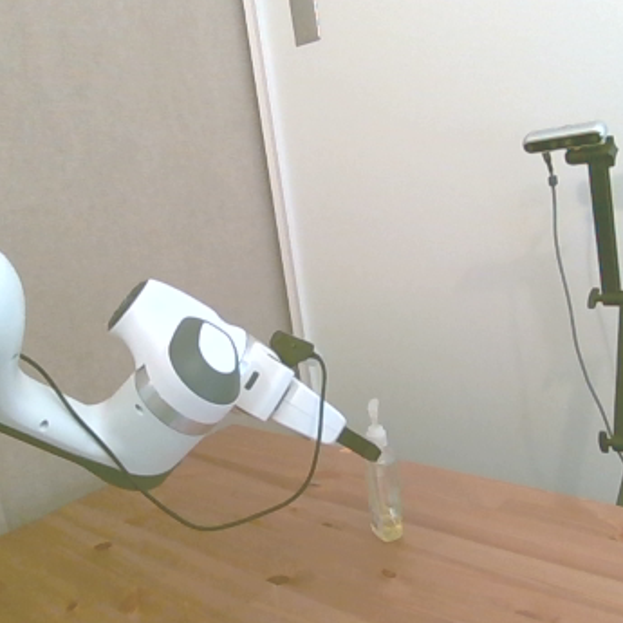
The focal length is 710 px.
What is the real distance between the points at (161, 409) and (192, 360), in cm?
5.6
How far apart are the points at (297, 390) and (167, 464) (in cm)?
15.6
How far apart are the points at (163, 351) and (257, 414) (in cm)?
12.8
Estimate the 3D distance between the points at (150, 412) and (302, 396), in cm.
16.5
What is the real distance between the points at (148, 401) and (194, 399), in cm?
4.4
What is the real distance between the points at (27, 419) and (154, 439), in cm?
11.9
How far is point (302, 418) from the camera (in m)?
0.763
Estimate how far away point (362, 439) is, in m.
0.854
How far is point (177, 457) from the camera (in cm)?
69.7
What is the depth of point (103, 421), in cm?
68.2
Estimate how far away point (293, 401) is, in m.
0.762
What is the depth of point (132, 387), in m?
0.693
